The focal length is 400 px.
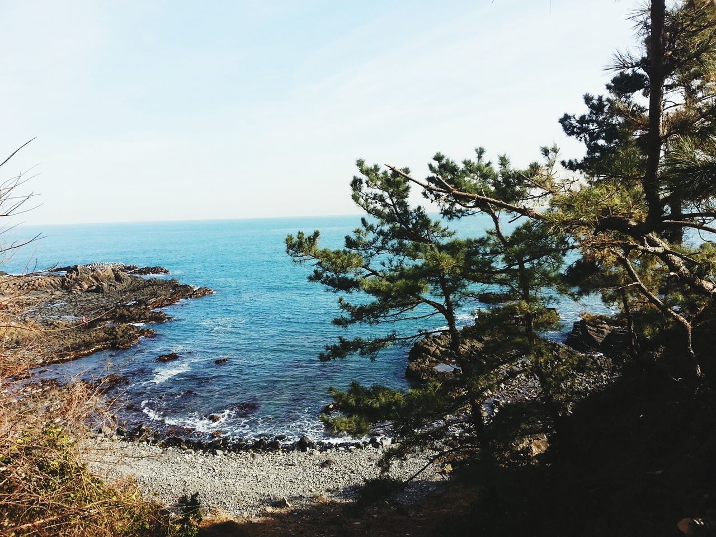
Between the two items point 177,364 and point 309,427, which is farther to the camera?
point 177,364

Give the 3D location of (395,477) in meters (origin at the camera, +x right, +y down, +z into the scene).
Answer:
(1.46, 8.21, 15.70)

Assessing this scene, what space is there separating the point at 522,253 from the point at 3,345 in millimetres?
9560

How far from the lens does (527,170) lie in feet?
24.9

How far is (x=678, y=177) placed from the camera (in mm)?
4336

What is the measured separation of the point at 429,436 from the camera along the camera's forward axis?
1009 cm

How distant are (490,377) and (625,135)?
19.0 feet

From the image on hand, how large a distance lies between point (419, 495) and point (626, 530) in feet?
32.6

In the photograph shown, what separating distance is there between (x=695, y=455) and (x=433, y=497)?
32.6 feet

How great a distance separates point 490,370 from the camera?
9.59 metres

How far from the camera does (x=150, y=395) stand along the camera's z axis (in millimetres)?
23484

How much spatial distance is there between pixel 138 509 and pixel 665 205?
1176cm

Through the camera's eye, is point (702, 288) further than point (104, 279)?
No

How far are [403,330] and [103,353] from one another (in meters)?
23.3

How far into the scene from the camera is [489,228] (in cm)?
1201

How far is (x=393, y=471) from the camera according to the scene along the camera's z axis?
16.5m

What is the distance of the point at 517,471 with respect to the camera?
9133mm

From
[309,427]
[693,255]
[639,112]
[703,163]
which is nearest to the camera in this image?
[703,163]

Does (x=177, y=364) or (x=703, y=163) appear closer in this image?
(x=703, y=163)

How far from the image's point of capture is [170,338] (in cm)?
3384

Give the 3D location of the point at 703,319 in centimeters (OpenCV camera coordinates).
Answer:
(718, 105, 829)

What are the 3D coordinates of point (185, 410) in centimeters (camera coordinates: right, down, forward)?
(-952, 786, 2205)

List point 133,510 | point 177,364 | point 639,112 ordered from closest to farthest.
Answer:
point 639,112
point 133,510
point 177,364
